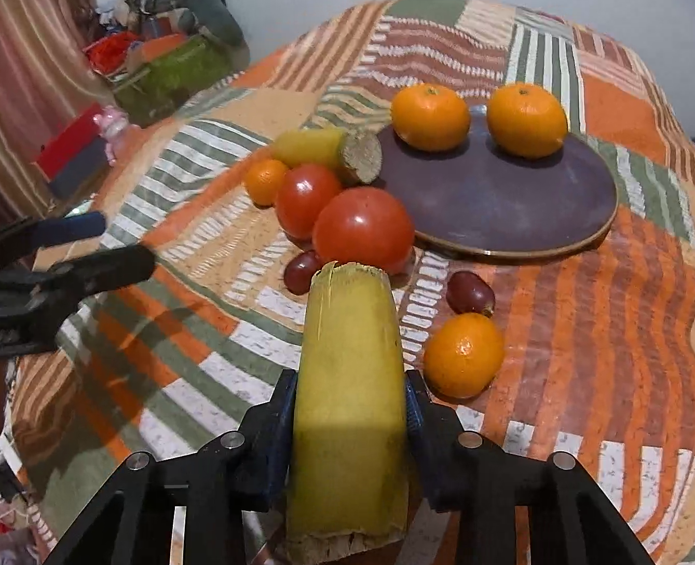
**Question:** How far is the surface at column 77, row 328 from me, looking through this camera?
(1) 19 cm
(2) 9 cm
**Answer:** (1)

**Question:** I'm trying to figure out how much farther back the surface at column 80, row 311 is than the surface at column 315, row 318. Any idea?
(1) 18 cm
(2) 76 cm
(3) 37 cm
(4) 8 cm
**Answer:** (4)

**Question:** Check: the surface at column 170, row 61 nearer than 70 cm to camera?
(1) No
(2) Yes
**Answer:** (1)

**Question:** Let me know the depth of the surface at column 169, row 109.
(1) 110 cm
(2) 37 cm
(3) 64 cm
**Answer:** (1)

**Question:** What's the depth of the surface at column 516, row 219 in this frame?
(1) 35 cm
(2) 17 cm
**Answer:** (2)

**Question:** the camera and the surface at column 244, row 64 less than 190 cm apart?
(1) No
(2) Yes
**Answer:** (2)

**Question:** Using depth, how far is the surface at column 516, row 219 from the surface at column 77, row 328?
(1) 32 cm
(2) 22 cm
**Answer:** (1)

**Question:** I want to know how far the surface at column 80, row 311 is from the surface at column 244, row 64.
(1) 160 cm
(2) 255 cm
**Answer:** (1)

